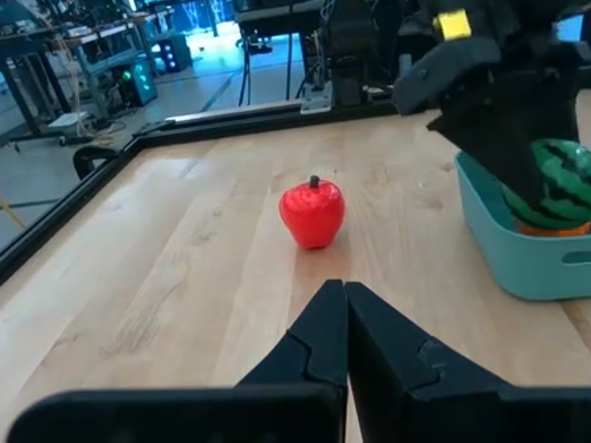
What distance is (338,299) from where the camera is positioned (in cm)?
9.3

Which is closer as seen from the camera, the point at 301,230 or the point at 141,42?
the point at 301,230

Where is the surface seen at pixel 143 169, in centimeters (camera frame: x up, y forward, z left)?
(7.9, 66.1, 23.2)

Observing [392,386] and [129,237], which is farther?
[129,237]

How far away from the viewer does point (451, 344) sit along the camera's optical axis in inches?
10.40

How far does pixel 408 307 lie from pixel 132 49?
471.4 centimetres

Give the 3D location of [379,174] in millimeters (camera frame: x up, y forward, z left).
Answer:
(54, 495, -98)

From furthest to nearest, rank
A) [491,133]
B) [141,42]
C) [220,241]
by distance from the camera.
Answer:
[141,42]
[220,241]
[491,133]

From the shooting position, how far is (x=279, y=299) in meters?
0.336

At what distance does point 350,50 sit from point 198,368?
51.3 centimetres

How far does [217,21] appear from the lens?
495.1cm

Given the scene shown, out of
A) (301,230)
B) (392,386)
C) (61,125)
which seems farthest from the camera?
(61,125)

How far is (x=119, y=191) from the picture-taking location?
0.604m

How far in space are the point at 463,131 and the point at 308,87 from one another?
567 millimetres

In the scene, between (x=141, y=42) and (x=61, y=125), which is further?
(x=141, y=42)

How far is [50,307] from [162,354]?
0.486ft

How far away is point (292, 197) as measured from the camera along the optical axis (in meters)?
0.373

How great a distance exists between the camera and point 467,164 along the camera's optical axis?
0.359m

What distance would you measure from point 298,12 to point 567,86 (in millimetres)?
921

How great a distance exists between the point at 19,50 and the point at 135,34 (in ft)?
3.990

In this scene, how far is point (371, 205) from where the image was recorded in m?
0.438

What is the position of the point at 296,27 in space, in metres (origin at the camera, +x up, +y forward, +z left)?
(0.503, 1.112, -0.002)

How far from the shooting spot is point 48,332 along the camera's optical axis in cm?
35.6
